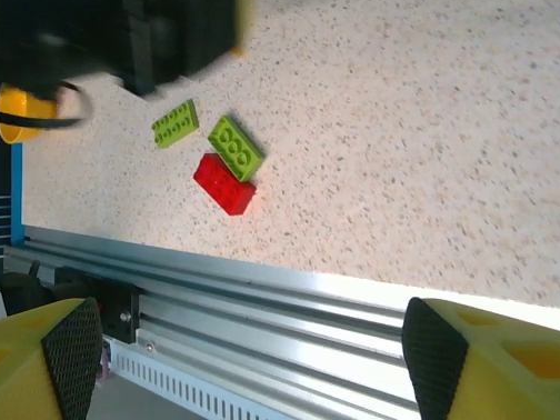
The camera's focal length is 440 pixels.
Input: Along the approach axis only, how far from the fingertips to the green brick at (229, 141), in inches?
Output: ~12.7 inches
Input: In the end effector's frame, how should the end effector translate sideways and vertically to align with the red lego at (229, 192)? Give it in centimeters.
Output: left by 1.8 centimeters; down by 14.1 centimeters
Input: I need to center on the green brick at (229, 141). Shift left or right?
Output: left
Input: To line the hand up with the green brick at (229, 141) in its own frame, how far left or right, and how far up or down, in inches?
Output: left by 0.7 inches; down by 4.1 inches
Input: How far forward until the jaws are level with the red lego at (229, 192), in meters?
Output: ~0.289 meters
